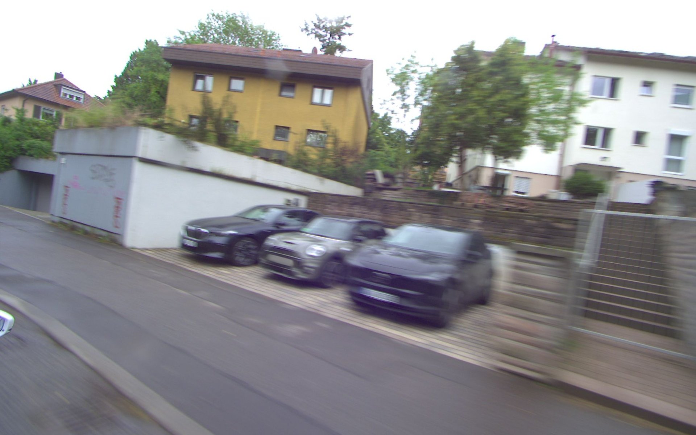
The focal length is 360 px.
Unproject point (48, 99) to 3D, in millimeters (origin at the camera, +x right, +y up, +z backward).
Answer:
(-28573, 11678, -33921)

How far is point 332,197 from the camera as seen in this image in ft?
43.4

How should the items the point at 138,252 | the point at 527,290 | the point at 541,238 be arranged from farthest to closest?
the point at 541,238, the point at 138,252, the point at 527,290

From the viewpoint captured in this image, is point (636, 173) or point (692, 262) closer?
point (692, 262)

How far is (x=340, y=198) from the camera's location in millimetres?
13015

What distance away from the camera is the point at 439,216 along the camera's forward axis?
10814mm

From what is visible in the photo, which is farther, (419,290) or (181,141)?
(181,141)

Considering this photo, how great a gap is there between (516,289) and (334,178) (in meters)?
12.5

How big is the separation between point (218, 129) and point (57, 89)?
37328 mm

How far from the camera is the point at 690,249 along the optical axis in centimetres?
621

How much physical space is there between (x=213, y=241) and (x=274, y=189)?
478 centimetres

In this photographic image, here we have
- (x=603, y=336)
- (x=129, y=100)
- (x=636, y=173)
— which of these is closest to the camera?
(x=603, y=336)

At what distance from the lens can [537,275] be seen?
3.86 metres

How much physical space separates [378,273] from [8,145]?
2253 centimetres

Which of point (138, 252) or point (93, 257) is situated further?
point (138, 252)

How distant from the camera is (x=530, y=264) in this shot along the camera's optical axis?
388 centimetres

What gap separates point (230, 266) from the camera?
8403 millimetres

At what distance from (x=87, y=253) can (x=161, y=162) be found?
2.66 m

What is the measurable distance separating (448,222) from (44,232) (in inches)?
446

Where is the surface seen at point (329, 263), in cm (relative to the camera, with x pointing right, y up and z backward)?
(-40, -70, -719)

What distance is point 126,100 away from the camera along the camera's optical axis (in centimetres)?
993

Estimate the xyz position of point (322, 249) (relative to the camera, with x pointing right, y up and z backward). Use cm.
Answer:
(-54, -43, -714)

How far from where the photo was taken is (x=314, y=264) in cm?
693
